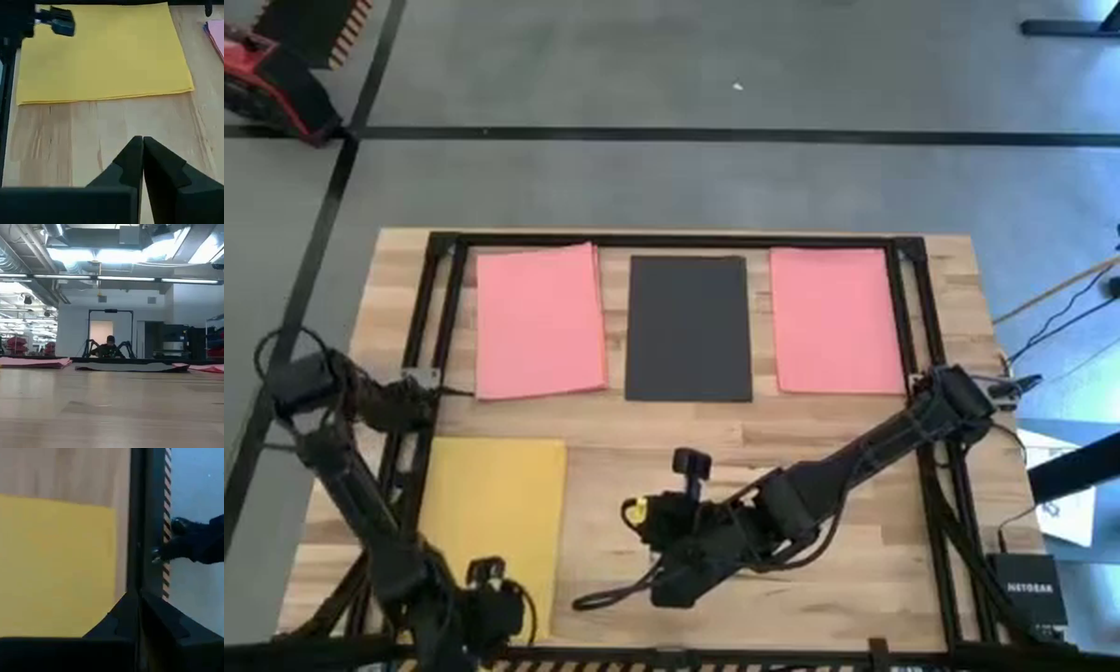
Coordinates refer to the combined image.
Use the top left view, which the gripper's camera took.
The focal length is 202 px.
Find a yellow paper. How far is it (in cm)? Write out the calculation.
Position in the image: (99, 53)
Endpoints: (20, 56), (181, 46)
Apparent span = sqrt((181 - 20)**2 + (56 - 46)**2) = 161 px
True span ~ 31.5 cm
Depth = focal length * true span / apparent span = 202 * 31.5 / 161 = 39.5 cm
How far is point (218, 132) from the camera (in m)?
0.342
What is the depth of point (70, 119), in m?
0.329
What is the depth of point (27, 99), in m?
0.336
